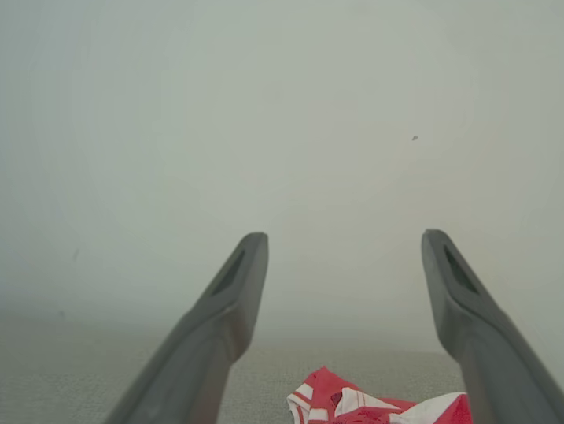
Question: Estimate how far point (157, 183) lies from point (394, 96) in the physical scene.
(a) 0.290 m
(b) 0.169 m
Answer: a

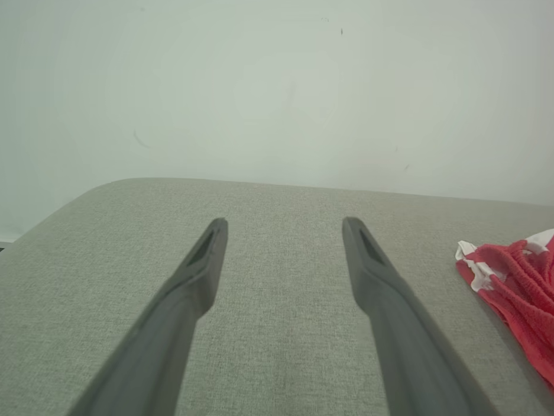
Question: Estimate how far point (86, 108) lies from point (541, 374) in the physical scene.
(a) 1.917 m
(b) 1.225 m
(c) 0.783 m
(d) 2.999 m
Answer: c

